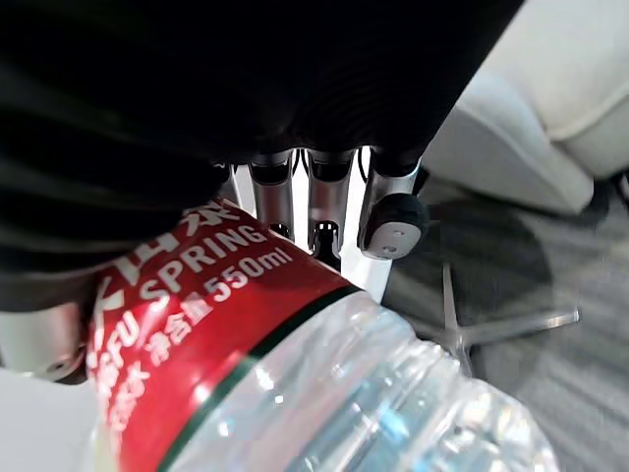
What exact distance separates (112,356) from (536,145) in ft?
1.573

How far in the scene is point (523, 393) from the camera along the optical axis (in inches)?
22.13

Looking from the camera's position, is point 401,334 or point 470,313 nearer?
point 401,334

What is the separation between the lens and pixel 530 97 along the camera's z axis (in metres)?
0.363

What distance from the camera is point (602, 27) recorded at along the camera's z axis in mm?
305

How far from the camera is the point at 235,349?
58 mm

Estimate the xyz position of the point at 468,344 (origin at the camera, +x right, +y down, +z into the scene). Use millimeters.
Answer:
(357, 213, 645)

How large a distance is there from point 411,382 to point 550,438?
671mm

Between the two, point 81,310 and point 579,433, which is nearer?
point 81,310

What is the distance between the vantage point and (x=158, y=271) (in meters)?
0.070

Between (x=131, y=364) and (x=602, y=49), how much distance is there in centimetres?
49.8

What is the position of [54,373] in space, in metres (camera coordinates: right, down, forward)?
(-0.066, 0.033, 0.076)

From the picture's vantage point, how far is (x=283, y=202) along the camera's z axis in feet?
0.434

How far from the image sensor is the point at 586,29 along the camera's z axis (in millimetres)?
317

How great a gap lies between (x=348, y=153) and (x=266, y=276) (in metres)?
0.063

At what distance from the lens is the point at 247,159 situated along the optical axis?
6.5 cm

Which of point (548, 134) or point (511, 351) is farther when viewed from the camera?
point (511, 351)

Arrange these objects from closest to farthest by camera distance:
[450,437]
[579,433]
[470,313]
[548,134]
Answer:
[450,437]
[548,134]
[579,433]
[470,313]

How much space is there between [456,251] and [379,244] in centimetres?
78.9

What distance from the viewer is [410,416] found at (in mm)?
59

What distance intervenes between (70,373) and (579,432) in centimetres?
70.5

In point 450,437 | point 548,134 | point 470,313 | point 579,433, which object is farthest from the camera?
point 470,313

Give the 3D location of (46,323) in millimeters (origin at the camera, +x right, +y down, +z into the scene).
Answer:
(-60, 18, 68)
